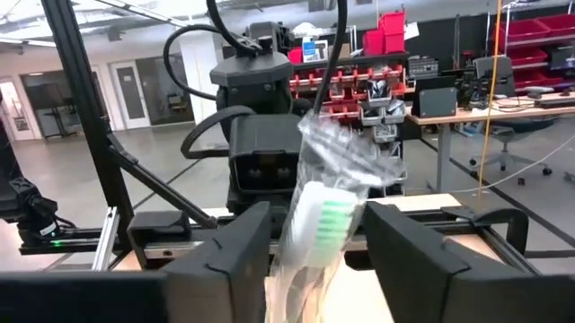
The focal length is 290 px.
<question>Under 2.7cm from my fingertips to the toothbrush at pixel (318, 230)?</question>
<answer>Yes</answer>
